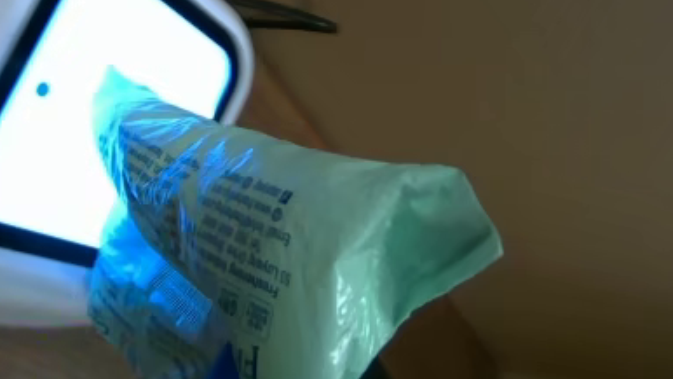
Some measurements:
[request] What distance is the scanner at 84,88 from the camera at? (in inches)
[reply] 5.7 in
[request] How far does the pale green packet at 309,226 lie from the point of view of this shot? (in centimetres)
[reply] 7.3 cm
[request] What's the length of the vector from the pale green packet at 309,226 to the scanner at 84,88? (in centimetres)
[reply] 10.2 cm
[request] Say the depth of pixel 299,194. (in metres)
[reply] 0.077 m
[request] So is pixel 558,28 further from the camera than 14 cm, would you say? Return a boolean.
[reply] True
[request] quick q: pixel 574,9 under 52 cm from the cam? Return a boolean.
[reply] True
